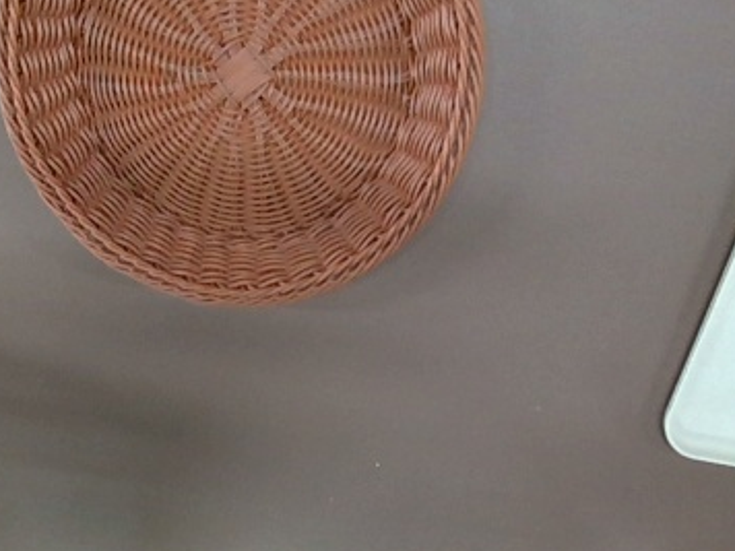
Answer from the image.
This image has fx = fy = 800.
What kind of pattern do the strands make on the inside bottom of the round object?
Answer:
Woven spokes radiating from the centre
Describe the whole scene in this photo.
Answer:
A round, reddish-brown woven basket sits empty on a plain grey-brown surface, partly cut off by the top of the photo. At the right edge, part of a pale, flat object with a rounded corner is visible. The rest of the surface is mostly bare, with some soft shadows.
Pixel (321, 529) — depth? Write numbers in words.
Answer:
Sixty-five centimetres
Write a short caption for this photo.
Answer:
Empty woven basket on a plain surface
